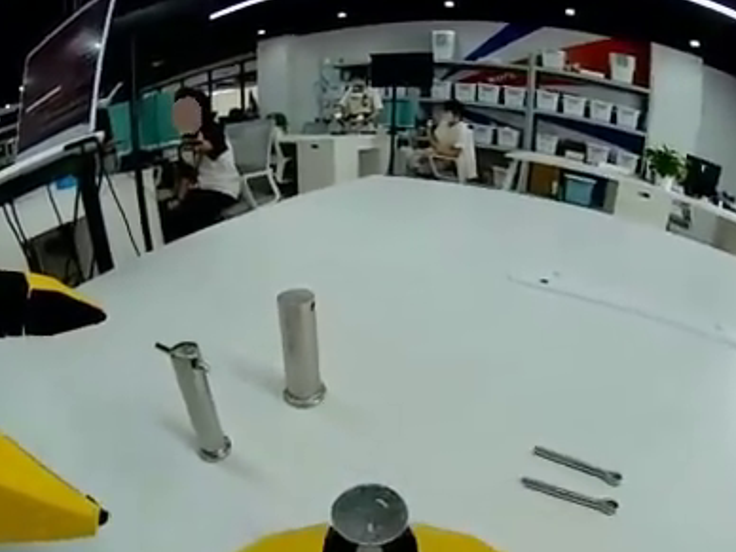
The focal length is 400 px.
From where the camera stands, is the point at (160, 478) or the point at (355, 129) closer? Answer in JSON.
=> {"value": "point at (160, 478)"}
Could you figure out which of the point at (31, 441) and the point at (186, 202) is farther away? Answer in JSON.
=> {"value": "point at (186, 202)"}
What's the distance to the point at (342, 36) from the camera position (m)? Answer in JSON.
=> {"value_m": 5.19}
